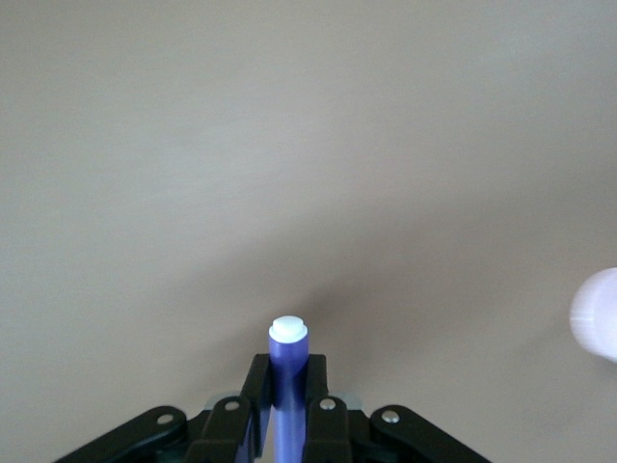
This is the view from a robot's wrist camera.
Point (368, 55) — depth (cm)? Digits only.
28.3
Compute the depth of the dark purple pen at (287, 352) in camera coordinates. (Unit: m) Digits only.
0.149
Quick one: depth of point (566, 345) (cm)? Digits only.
31.6
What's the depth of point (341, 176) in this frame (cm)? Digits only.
28.9
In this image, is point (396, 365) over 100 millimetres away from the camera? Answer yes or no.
Yes
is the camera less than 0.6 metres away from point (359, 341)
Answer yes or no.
Yes
